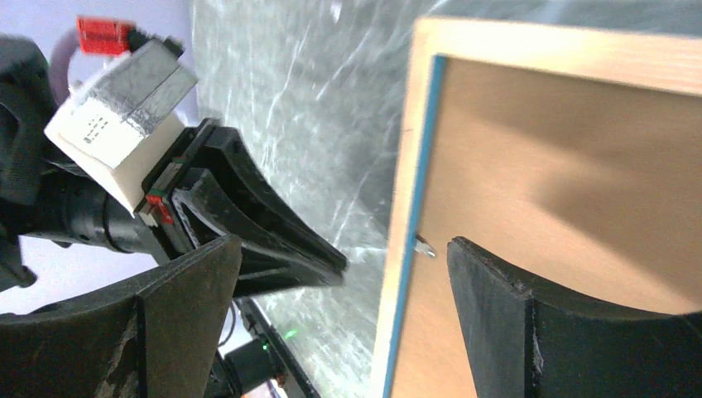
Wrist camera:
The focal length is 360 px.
Prompt: Depth of the point at [60, 117] from the viewer? Report lengths in centimetres. Roughly is fine. Format: JSON
Response: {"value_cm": 14}

Prompt: What's the depth of the point at [371, 367] in this frame? Report lengths in centimetres. Roughly is fine. Format: JSON
Response: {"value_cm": 34}

Prompt: Depth reading at the point at [441, 376]? Report lengths in centimetres. Roughly is fine. Format: JSON
Response: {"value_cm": 25}

Prompt: what depth is the point at [671, 265] at
Report lengths in centimetres. Roughly is fine. Format: JSON
Response: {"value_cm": 13}

Prompt: Of the point at [424, 361] and the point at [89, 220], which sits deeper in the scene? Format: JSON
Response: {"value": "point at [424, 361]"}

